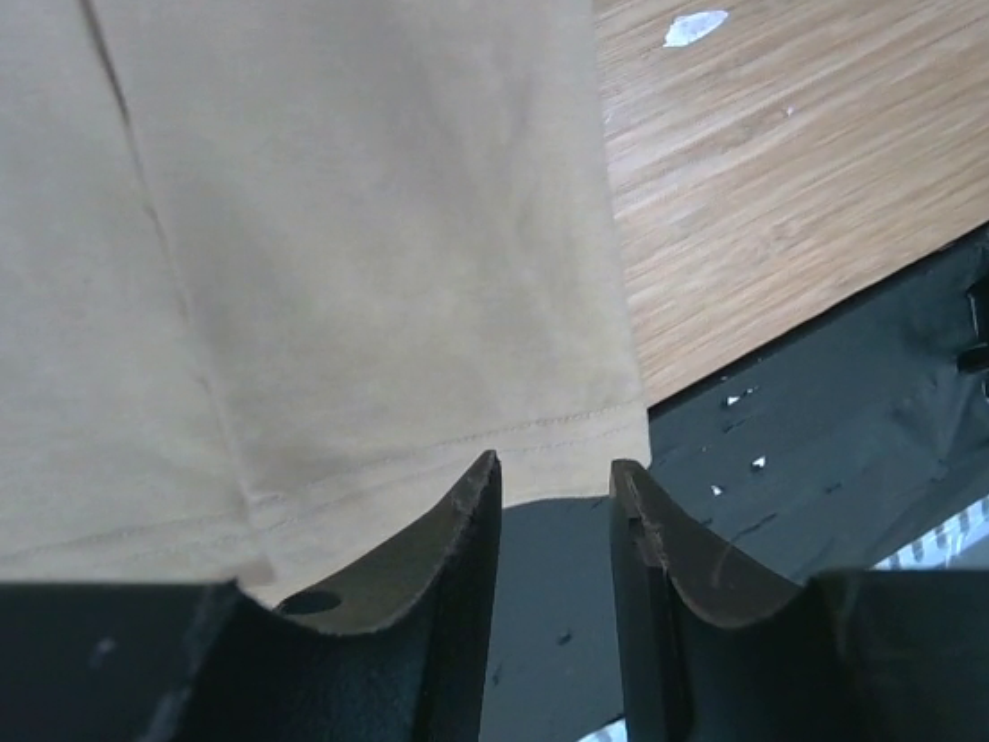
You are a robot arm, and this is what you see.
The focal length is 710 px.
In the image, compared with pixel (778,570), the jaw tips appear higher.
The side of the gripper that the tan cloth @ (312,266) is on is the left.
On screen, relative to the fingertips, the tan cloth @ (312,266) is higher.
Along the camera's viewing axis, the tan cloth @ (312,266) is 173 millimeters out.
